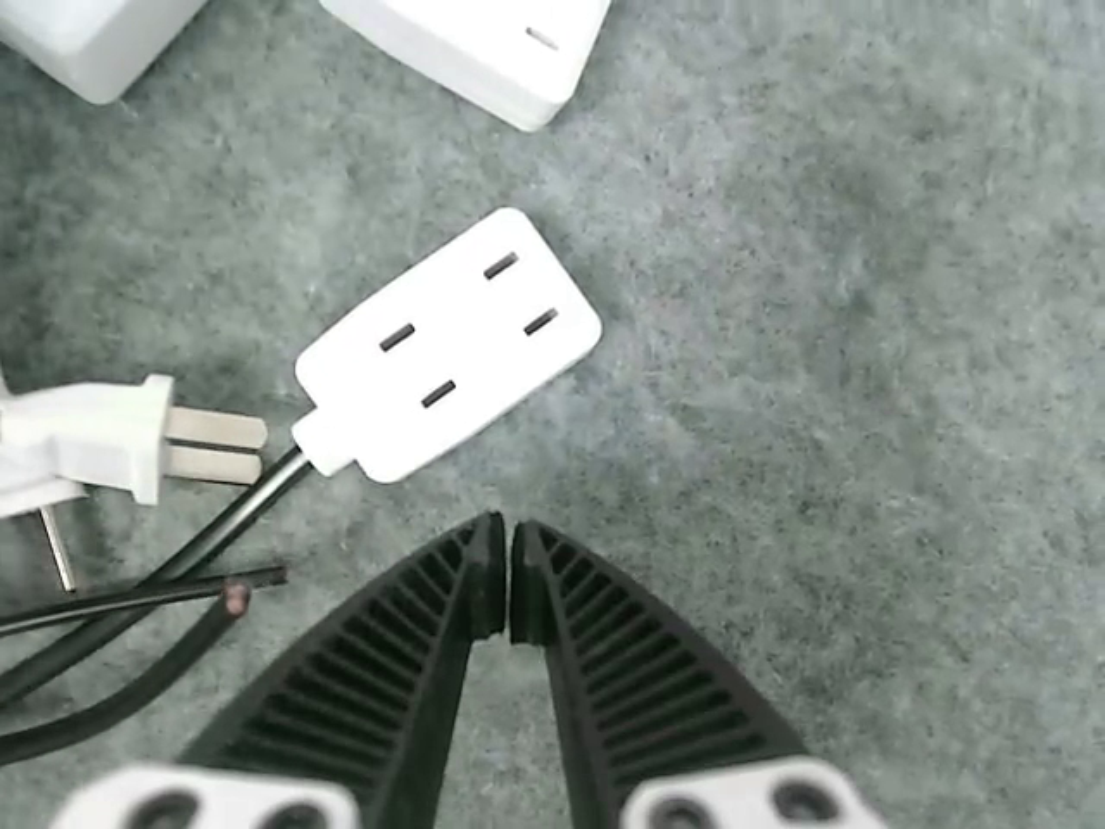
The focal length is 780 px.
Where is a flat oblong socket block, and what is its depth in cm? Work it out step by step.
Location: (449, 348)
Opposite edges: (304, 450), (562, 266)
Span in the image = sqrt((562 - 304)**2 + (450 - 266)**2) = 317 px
Actual span ~ 5.8 cm
Depth = focal length * actual span / span in the image = 780 * 5.8 / 317 = 14.3 cm
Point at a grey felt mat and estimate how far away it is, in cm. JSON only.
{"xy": [829, 348], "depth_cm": 16.8}
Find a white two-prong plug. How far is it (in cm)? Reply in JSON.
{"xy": [107, 444], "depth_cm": 12.8}
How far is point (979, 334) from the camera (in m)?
0.173
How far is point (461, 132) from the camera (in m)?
0.160
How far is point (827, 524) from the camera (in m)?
0.166
